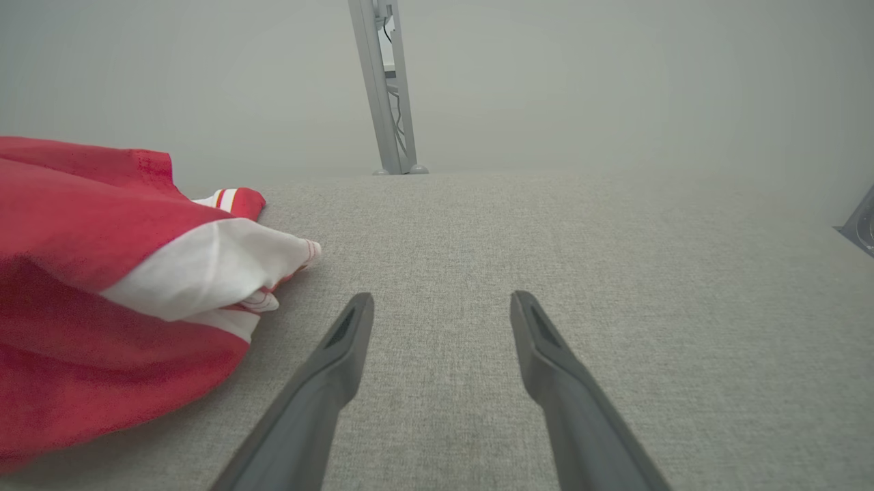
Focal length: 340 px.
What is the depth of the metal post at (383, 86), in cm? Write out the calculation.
True size ≈ 7.1 cm
Endpoints: (366, 90), (407, 83)
Size in the image = √((407 − 366)² + (90 − 83)²) = 42 px
Distance from the camera = focal length × true size ÷ size in the image = 340 × 7.1 ÷ 42 = 57.5 cm
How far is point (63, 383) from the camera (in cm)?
11.1
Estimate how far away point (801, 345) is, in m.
0.161
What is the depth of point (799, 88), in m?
0.532
